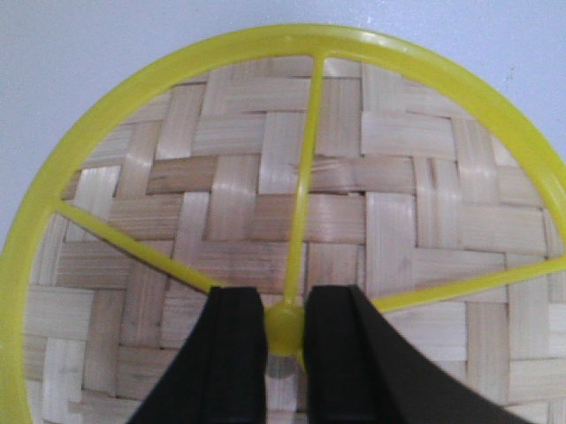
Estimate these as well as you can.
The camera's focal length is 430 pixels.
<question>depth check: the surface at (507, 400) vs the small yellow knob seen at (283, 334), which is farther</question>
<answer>the surface at (507, 400)</answer>
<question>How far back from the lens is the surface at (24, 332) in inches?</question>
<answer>approx. 6.1 in</answer>
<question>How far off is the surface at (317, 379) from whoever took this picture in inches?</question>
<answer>approx. 3.4 in</answer>
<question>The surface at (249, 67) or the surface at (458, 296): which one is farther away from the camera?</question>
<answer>the surface at (249, 67)</answer>
